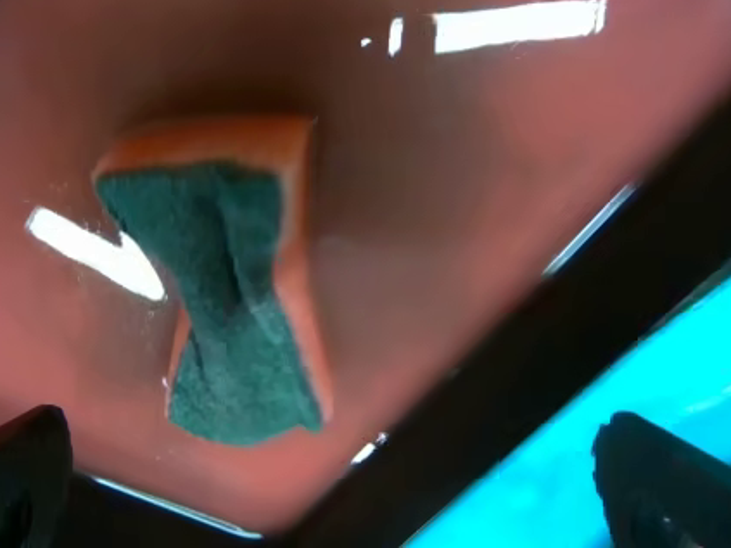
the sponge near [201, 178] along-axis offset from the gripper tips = 49 millimetres
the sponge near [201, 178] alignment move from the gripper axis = left 30 millimetres, then up 28 millimetres
